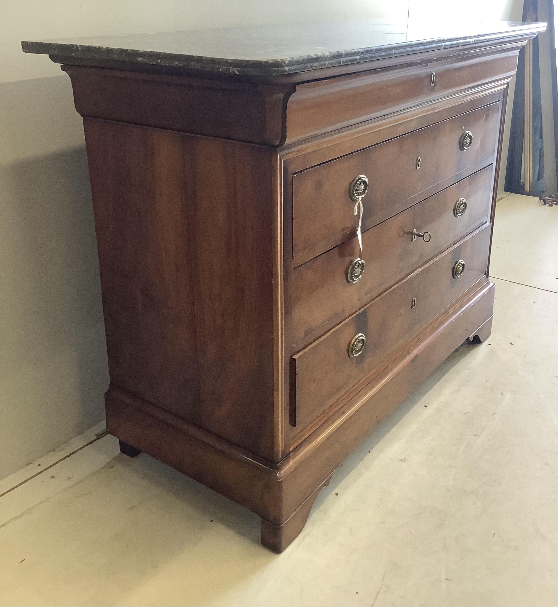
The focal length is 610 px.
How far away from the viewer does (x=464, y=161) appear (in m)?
1.63

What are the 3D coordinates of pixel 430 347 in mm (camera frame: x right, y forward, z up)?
(414, 1678, -120)

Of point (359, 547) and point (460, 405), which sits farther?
point (460, 405)

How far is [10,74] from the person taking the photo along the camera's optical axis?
1250 mm

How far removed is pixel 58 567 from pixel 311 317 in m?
0.72

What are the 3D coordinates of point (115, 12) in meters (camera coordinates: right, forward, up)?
(-0.38, 1.40, 0.67)

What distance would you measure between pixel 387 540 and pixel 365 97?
2.95 feet

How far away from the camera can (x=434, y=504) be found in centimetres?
139

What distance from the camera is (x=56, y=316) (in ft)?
4.83

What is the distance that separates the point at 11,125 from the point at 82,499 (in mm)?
840

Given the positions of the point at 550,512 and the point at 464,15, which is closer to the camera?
the point at 550,512

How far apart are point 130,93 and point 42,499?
93 centimetres

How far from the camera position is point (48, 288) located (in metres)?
1.44

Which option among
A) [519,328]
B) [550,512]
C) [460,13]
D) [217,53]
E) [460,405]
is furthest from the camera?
[460,13]

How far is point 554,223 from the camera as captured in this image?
315 cm

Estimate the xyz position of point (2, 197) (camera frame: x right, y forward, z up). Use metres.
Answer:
(-0.59, 1.30, 0.22)

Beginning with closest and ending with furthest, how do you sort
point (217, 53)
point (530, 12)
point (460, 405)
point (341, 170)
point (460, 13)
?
point (217, 53) → point (341, 170) → point (460, 405) → point (460, 13) → point (530, 12)

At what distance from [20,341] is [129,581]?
59 centimetres

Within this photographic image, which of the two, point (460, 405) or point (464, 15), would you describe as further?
point (464, 15)

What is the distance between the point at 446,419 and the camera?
66.6 inches

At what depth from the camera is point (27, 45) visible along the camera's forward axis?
3.65 ft

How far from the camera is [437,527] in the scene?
1329 mm

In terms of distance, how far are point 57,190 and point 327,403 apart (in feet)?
2.55
